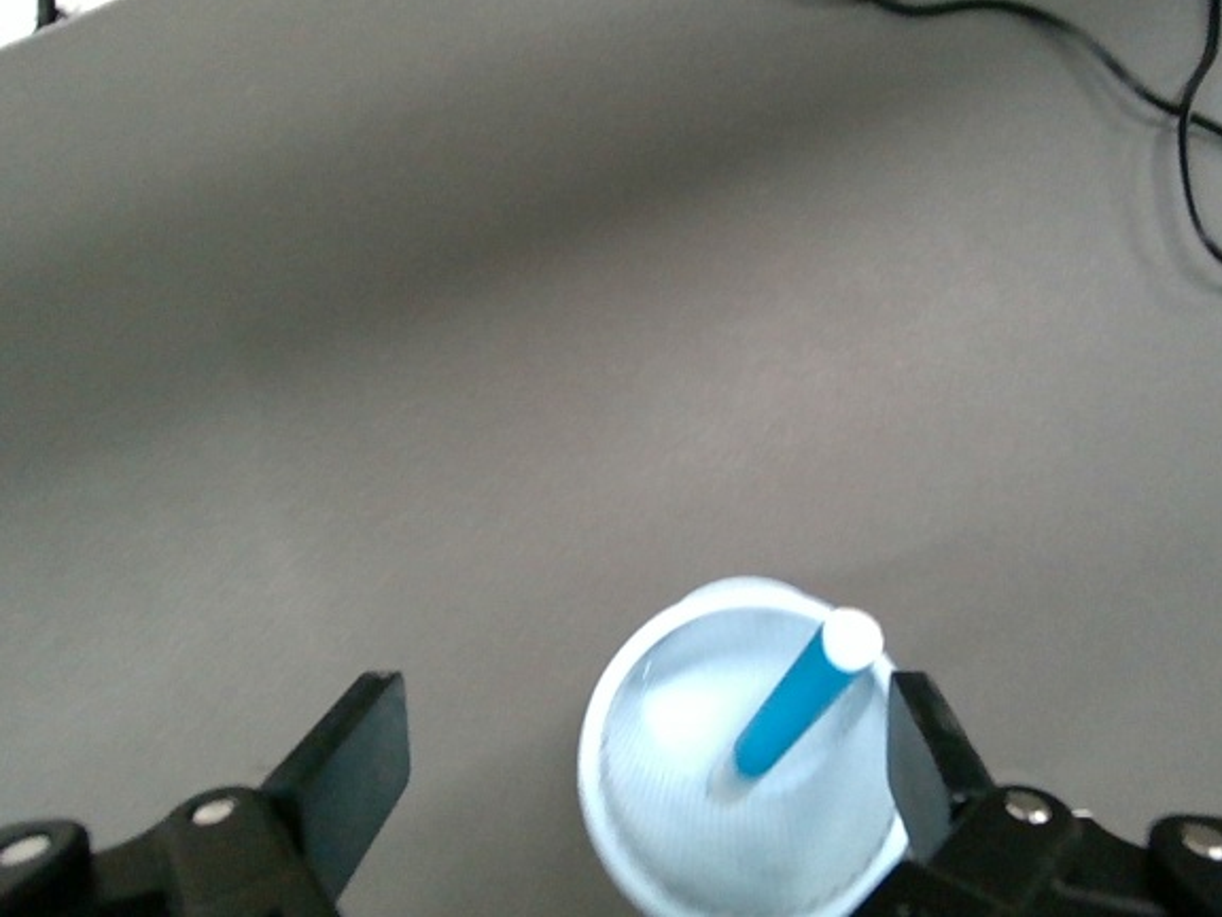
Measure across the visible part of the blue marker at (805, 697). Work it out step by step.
Real size: about 1.4 cm
Edges: (783, 675), (822, 713)
Apparent size = sqrt((822 - 783)^2 + (713 - 675)^2) = 54 px
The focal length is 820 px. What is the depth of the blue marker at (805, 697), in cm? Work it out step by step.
Distance from the camera = focal length * real size / apparent size = 820 * 1.4 / 54 = 21.3 cm
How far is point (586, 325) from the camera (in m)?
0.34
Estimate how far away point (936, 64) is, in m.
0.35
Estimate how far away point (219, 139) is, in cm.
35.8
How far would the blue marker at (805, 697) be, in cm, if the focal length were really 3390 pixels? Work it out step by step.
Distance from the camera = focal length * real size / apparent size = 3390 * 1.4 / 54 = 87.9 cm
